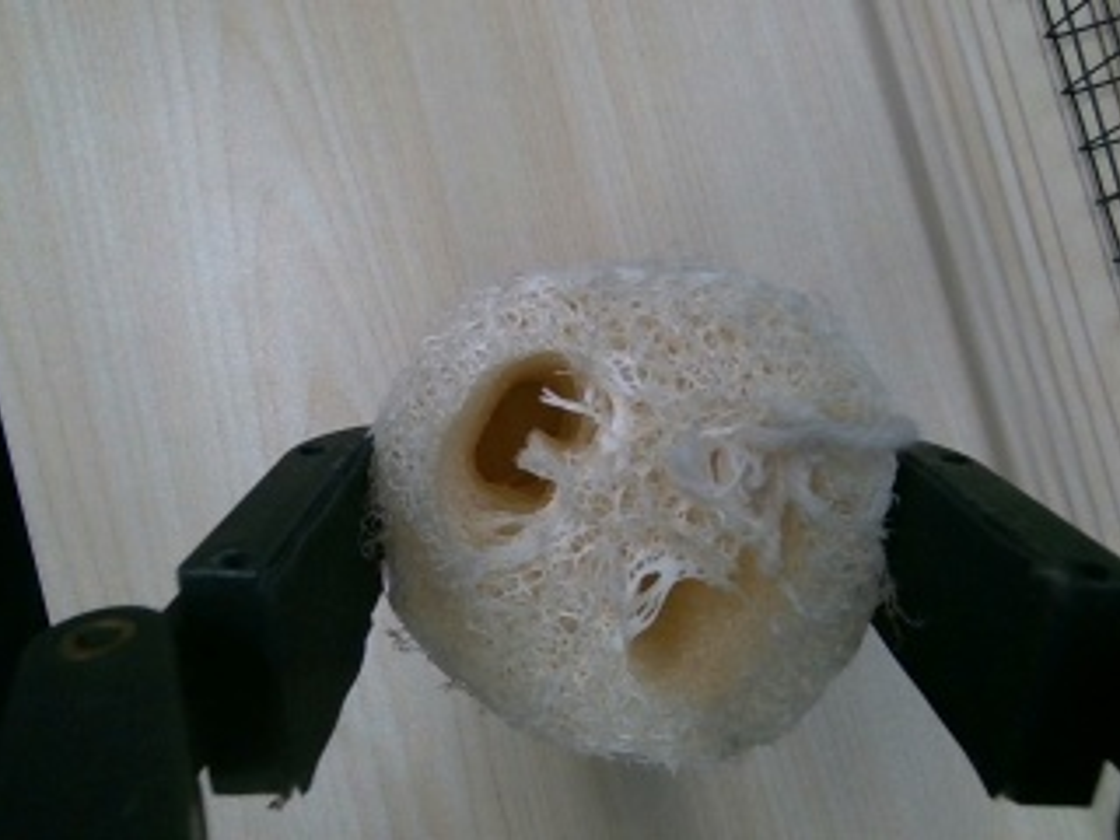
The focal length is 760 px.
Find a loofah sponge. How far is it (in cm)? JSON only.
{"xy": [642, 428], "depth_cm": 8.0}
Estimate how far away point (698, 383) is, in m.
0.081
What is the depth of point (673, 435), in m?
0.080
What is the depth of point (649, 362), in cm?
8.1
